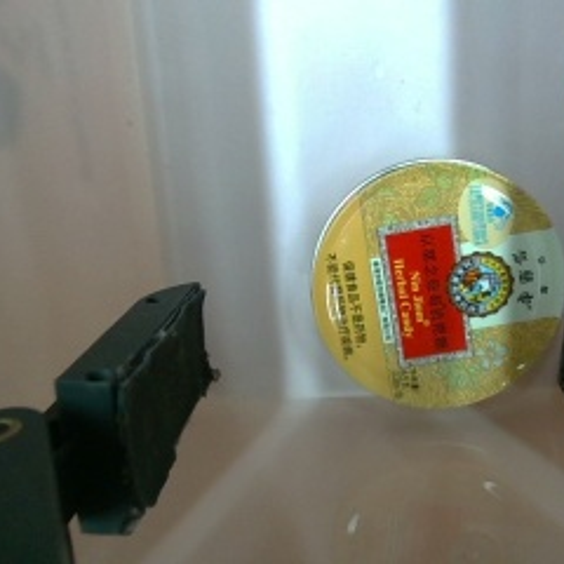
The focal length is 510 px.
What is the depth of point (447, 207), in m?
0.134
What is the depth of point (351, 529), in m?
0.114
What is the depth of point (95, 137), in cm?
15.6
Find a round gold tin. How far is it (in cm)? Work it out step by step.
Location: (438, 285)
Opposite edges: (439, 160), (439, 407)
Span in the image = 407 − 160 = 247 px
Actual span ≈ 6.8 cm
Distance = focal length × actual span ÷ span in the image = 510 × 6.8 ÷ 247 = 14.0 cm
